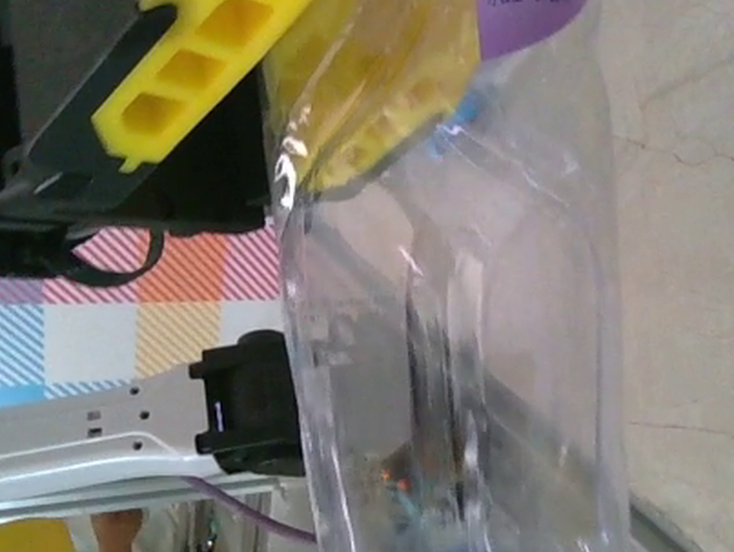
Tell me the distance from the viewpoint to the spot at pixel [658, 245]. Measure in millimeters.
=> Somewhere near 305 mm.
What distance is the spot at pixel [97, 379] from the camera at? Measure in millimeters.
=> It's about 746 mm away.
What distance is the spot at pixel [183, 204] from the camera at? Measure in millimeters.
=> It's about 164 mm away.
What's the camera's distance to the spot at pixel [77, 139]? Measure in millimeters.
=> Somewhere near 116 mm.
